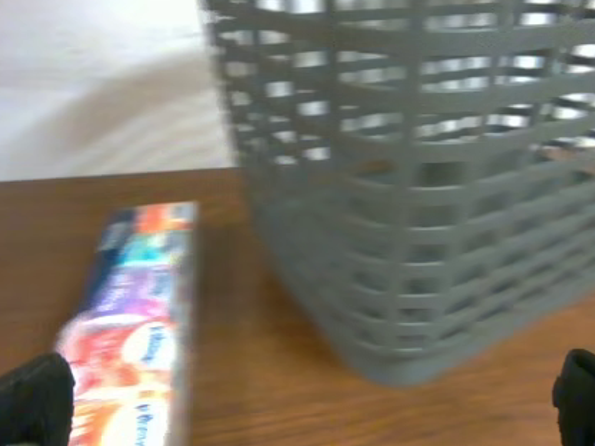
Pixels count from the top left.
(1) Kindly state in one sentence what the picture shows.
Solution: The picture shows a slotted grey basket beside a long, colourful item on a brown wooden surface, viewed between two dark gripper tips.
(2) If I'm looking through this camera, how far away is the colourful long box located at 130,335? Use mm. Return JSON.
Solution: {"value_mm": 278}
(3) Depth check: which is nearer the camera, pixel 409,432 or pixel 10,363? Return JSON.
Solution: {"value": "pixel 409,432"}
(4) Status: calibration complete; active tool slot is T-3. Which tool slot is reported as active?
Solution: Tool slot T-3.
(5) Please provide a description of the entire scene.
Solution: A grey plastic basket with rows of slots stands on a brown wooden surface. To its left lies a long, multicoloured item resembling a box, and a pale background is visible behind them. Dark gripper tips appear at the lower left and right edges of the view.
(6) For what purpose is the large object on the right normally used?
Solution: It is normally used for storing or carrying items.
